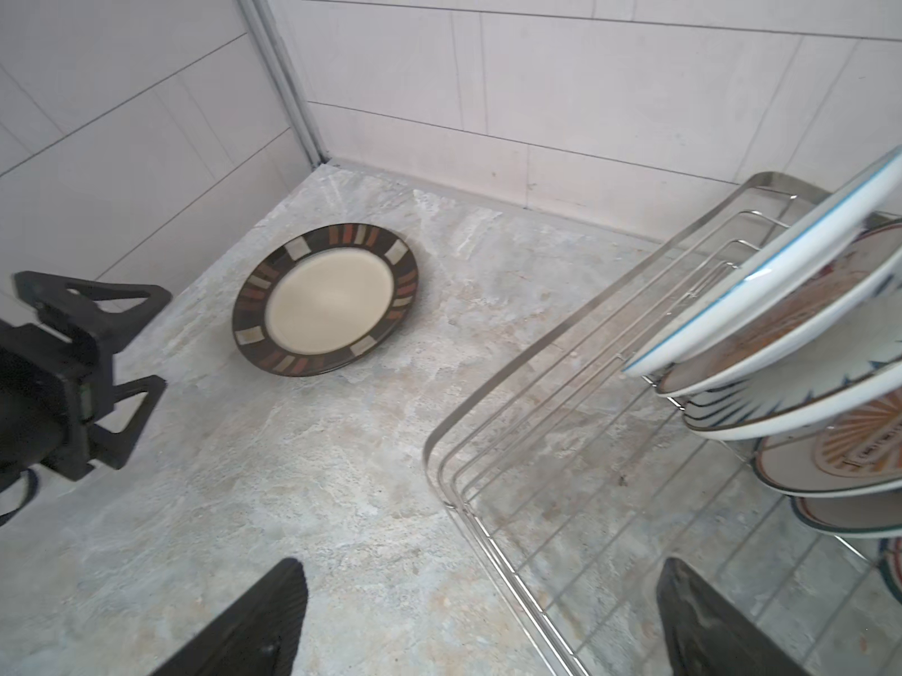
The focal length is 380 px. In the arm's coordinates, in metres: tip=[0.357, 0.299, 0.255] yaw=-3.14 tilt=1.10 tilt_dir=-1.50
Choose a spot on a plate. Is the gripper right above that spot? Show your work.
Plate: pixel (327, 297)
Spot straight below the gripper: (506, 631)
Error right in the image ≈ -0.201 m
Error up in the image ≈ 0.326 m
Image right, in the arm's axes = (cos(yaw), sin(yaw)) = (cos(-3.14), sin(-3.14)) = (-1.000, -0.002)
Image up, in the arm's axes = (-sin(yaw), cos(yaw)) = (0.002, -1.000)
Move = error right * image right + error up * image up = -0.201 * (-1.000, -0.002) + 0.326 * (0.002, -1.000) = (0.202, -0.326) m
New position = tip + move = (0.357, 0.299) + (0.202, -0.326) = (0.559, -0.027) m
Length of the move = sqrt(0.202^2 + (-0.326)^2) = 0.384 m
Lined up (within 0.02 m)? 0.384 >= 0.02, so no
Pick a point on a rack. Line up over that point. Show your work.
Rack: pixel (575, 480)
Spot straight below the gripper: (506, 631)
Error right in the image ≈ 0.067 m
Error up in the image ≈ 0.103 m
Image right, in the arm's axes = (cos(yaw), sin(yaw)) = (cos(-3.14), sin(-3.14)) = (-1.000, -0.002)
Image up, in the arm's axes = (-sin(yaw), cos(yaw)) = (0.002, -1.000)
Move = error right * image right + error up * image up = 0.067 * (-1.000, -0.002) + 0.103 * (0.002, -1.000) = (-0.067, -0.103) m
New position = tip + move = (0.357, 0.299) + (-0.067, -0.103) = (0.290, 0.196) m
Length of the move = sqrt((-0.067)^2 + (-0.103)^2) = 0.123 m
Lined up before the move (within 0.02 m)? 0.123 >= 0.02, so no
